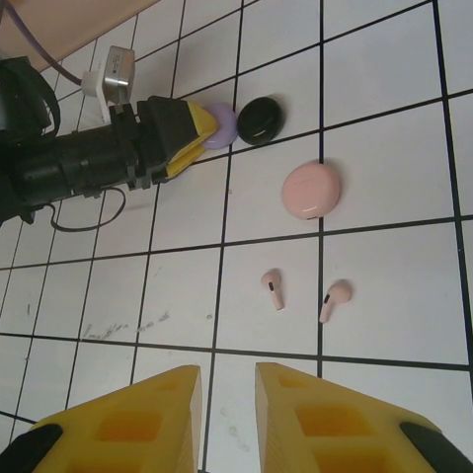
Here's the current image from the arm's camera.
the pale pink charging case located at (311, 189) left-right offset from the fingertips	Right by 7.3 centimetres.
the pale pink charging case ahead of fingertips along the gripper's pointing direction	23.9 centimetres.
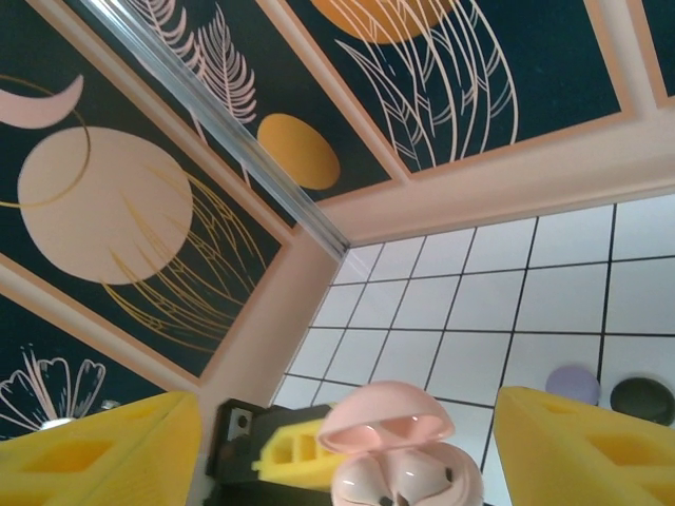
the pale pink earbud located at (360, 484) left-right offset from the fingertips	Right by 0.5 centimetres.
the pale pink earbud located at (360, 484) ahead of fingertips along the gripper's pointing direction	1.6 centimetres.
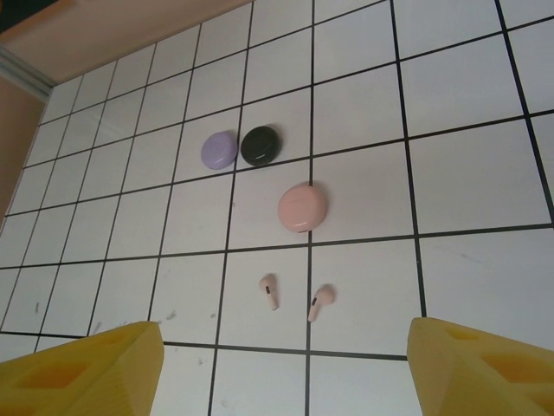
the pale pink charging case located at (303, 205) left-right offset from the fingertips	Right by 2.3 centimetres.
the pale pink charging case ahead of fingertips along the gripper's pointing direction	23.7 centimetres.
